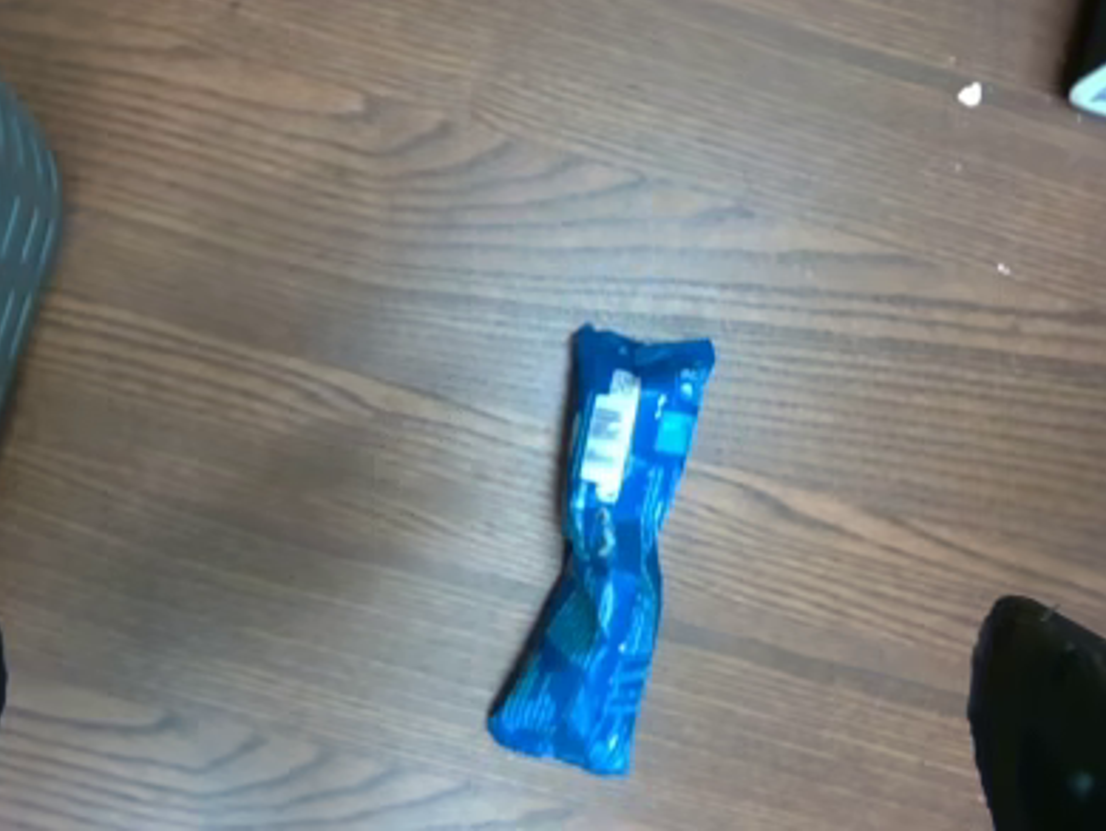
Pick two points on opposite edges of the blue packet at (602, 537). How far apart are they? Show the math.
Real size ≈ 18.0 cm
Edges: (556, 759), (643, 345)
Size in pixels = √((643 − 556)² + (759 − 345)²) = 423 px
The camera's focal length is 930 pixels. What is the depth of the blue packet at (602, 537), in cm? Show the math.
Distance = focal length × real size / size in pixels = 930 × 18.0 / 423 = 39.6 cm
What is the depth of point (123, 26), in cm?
40.9
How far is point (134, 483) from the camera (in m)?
0.401
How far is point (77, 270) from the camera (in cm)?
40.3
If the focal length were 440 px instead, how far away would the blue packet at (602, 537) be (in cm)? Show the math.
Distance = focal length × real size / size in pixels = 440 × 18.0 / 423 = 18.7 cm
